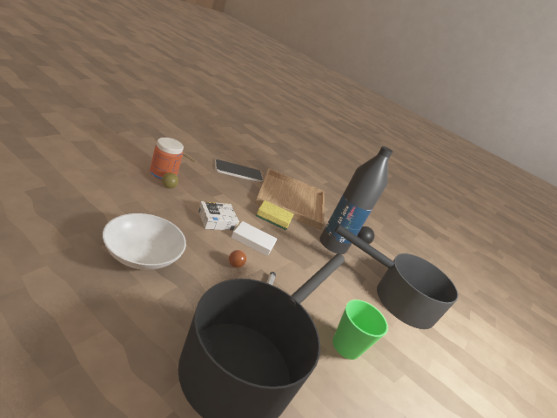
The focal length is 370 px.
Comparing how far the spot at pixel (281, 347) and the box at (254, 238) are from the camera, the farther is the box at (254, 238).
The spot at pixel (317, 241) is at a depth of 1053 millimetres.
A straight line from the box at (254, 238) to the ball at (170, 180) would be 271 millimetres long.
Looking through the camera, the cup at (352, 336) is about 698 millimetres away.
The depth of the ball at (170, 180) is 971 millimetres.
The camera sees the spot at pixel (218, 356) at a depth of 627 millimetres.
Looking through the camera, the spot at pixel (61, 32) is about 1746 millimetres away.
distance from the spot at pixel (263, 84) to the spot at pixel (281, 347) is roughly 2018 millimetres
